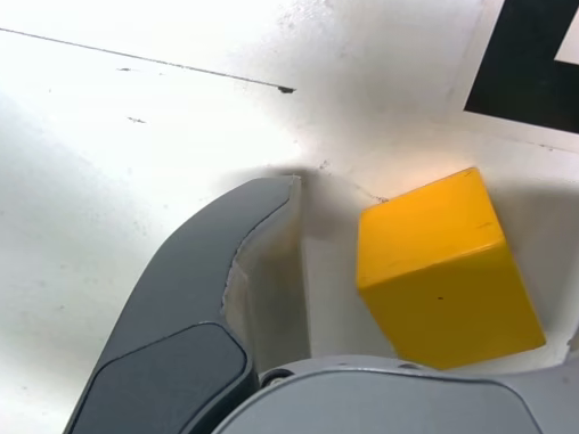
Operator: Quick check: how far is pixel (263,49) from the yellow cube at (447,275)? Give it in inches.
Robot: roughly 3.2 inches
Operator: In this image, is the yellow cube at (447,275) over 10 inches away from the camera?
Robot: no
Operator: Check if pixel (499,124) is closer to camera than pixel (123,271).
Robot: yes
